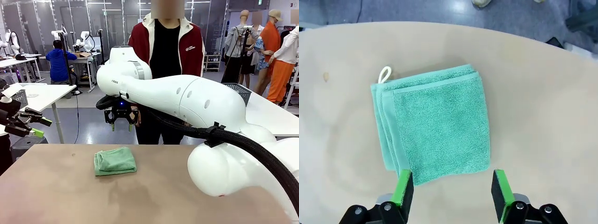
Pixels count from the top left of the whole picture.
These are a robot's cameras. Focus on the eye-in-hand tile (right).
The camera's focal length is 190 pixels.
The width across the green towel near (436, 123) works out to 183mm.
